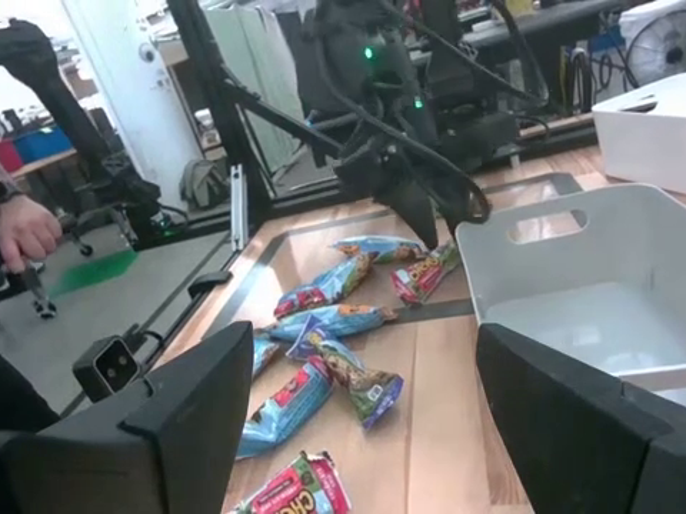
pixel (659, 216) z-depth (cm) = 32.9
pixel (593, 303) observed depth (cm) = 36.4
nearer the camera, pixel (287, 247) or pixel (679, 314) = pixel (679, 314)
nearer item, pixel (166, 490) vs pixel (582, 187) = pixel (166, 490)
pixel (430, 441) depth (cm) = 29.0
